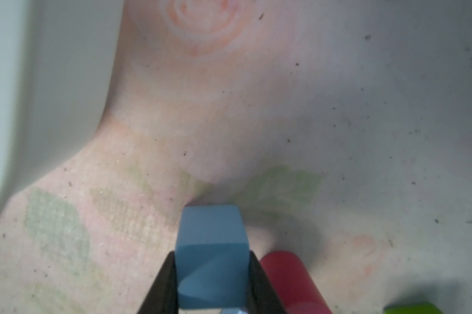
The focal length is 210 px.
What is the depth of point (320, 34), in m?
0.096
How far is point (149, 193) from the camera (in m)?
0.108
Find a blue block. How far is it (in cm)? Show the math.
Position in the image: (213, 252)
Opposite edges: (175, 258), (249, 255)
Span in pixels = √((249 − 175)² + (258 − 255)²) = 74 px
Physical span ≈ 2.9 cm
Depth = focal length × physical span / span in pixels = 210 × 2.9 / 74 = 8.2 cm
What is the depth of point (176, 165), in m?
0.105
